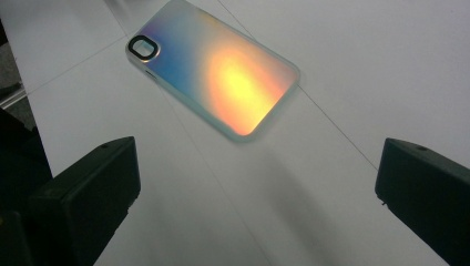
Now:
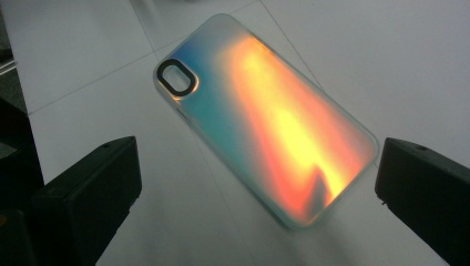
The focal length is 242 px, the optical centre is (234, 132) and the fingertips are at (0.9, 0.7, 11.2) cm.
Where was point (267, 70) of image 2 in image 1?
[212, 32]
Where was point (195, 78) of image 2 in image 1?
[157, 45]
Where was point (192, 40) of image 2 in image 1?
[154, 20]
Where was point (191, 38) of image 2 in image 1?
[153, 19]
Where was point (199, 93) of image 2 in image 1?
[161, 55]
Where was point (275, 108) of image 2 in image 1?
[219, 56]
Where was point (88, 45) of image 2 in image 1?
[73, 38]
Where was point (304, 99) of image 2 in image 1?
[241, 47]
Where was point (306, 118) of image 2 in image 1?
[242, 59]
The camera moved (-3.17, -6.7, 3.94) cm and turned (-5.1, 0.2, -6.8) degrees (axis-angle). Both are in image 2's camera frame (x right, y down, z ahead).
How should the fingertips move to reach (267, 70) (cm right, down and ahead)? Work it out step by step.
Match in image 1: (212, 32)
Lens distortion: small
Without the rotation = (212, 32) rotated by (5.1, -0.2, 6.8) degrees = (224, 4)
Shift in y = 4 - 70 = -66 px
Pixels from centre = 4 - 132 = -128 px
Depth = (focal length * move down - pixels from centre * move ahead) / shift = (242 * (-6.7) - (-128) * 3.94) / (-66) = (-1621.4 - (-504.32)) / (-66) = -1117.08 / (-66) = 16.9 cm
Right of the camera = (x - centre x) * depth / focal length = (267 - 234) * 16.9 / 242 = 2.3 cm
Down from the camera = (y - centre y) * depth / focal length = (70 - 132) * 16.9 / 242 = -4.3 cm
Offset = (right, down, depth) - fingertips = (2.3, -4.3, 16.9) - (0.9, 0.7, 11.2) = (1.4, -5.0, 5.7) cm
Between the fingers? no
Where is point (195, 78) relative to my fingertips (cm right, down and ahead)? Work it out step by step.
Match in image 1: (157, 45)
Lens distortion: small
Without the rotation = (157, 45) rotated by (5.1, -0.2, 6.8) degrees = (166, 11)
Shift in y = 11 - 78 = -67 px
Pixels from centre = 11 - 132 = -121 px
Depth = (focal length * move down - pixels from centre * move ahead) / shift = (242 * (-6.7) - (-121) * 3.94) / (-67) = (-1621.4 - (-476.74)) / (-67) = -1144.66 / (-67) = 17.1 cm
Right of the camera = (x - centre x) * depth / focal length = (195 - 234) * 17.1 / 242 = -2.8 cm
Down from the camera = (y - centre y) * depth / focal length = (78 - 132) * 17.1 / 242 = -3.8 cm
Offset = (right, down, depth) - fingertips = (-2.8, -3.8, 17.1) - (0.9, 0.7, 11.2) = (-3.7, -4.5, 5.9) cm
Between the fingers? no
